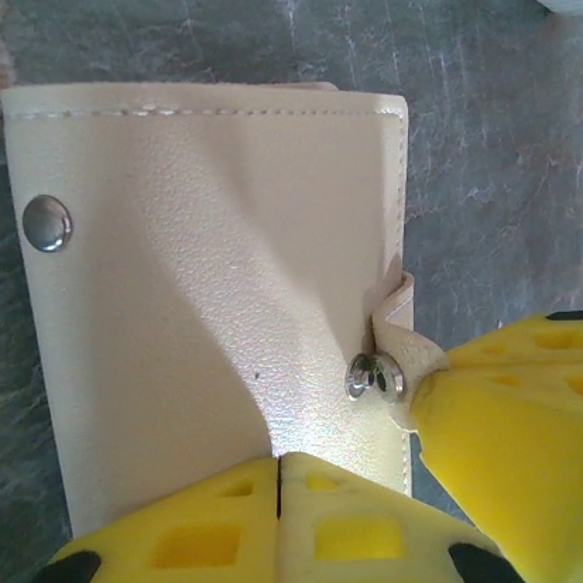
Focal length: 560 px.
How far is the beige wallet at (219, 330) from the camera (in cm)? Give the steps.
Actual size: about 5.5 cm
Endpoints: (203, 87), (228, 465)
Size in the image = sqrt((228 - 203)^2 + (465 - 87)^2) = 379 px
Depth = focal length * actual size / size in the image = 560 * 5.5 / 379 = 8.1 cm
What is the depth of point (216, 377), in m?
0.08
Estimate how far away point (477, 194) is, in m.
0.19
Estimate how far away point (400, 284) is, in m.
0.11
